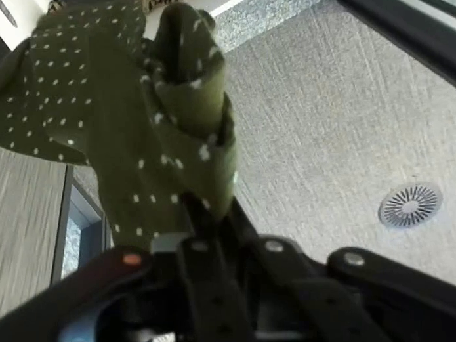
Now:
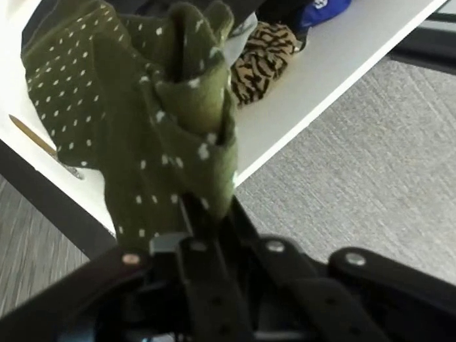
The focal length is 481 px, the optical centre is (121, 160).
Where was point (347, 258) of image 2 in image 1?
on the gripper
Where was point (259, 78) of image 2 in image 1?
out of view
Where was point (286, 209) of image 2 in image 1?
hidden
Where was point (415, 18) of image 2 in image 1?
out of view
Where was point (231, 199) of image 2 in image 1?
on the gripper
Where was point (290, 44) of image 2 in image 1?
out of view
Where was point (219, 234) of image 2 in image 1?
on the gripper
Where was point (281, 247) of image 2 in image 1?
on the gripper
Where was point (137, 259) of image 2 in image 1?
on the gripper
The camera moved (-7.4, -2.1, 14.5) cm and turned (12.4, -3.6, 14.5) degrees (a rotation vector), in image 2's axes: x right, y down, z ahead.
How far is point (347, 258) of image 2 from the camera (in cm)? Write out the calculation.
Match in image 1: it moves with the camera, so can't triangulate
Estimated depth ≈ 12.1 cm
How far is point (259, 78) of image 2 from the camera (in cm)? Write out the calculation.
Match in image 1: out of view, so can't triangulate
Estimated depth ≈ 51.8 cm
